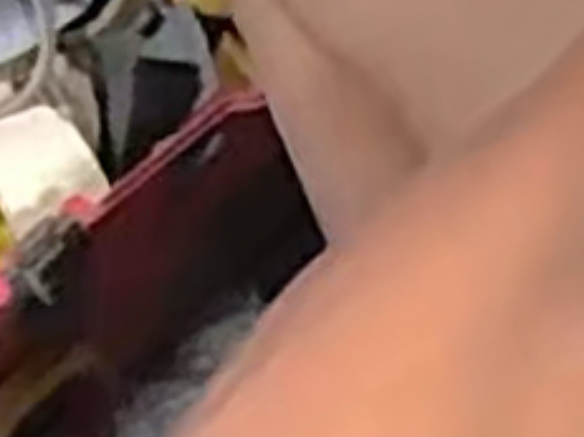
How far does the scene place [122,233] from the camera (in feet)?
2.313

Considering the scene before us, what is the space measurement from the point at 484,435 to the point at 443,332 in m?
0.024

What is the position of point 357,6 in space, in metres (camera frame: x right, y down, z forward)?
(0.019, -0.063, 0.498)

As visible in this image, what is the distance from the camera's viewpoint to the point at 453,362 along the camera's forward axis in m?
0.358

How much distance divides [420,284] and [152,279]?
391 millimetres

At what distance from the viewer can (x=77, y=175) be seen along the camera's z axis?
2.524ft

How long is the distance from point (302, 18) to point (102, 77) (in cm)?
32.2

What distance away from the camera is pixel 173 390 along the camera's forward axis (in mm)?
807

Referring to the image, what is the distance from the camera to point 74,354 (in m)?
0.734

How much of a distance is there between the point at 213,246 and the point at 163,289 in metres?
0.030

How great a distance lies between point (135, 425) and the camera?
2.615 ft

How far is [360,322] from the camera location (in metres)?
0.359

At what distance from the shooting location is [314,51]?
1.678ft

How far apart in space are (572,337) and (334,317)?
49 mm

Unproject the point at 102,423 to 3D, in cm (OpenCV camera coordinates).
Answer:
(-8.8, 9.6, 78.6)

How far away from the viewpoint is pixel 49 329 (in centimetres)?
71.2

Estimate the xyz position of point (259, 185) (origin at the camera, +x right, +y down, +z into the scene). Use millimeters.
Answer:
(-15, -15, 751)
